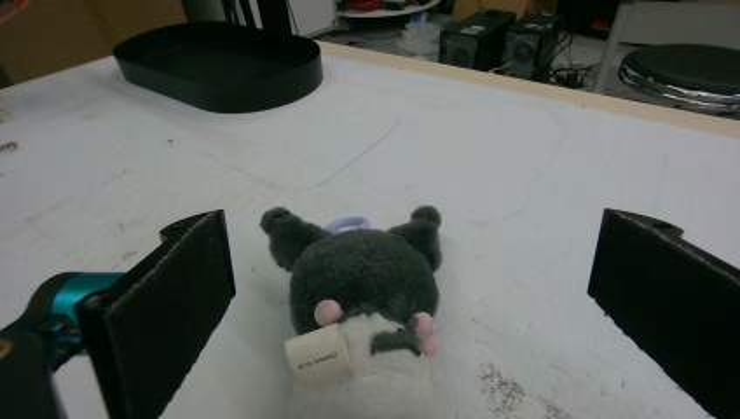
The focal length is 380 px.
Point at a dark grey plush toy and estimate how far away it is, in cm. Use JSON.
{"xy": [360, 269], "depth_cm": 14.7}
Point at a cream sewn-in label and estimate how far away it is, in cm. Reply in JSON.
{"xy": [320, 362], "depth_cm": 11.6}
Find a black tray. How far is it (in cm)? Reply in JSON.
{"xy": [232, 68], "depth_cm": 46.7}
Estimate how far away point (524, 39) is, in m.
1.49
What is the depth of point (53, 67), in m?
1.46
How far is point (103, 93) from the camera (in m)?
0.44
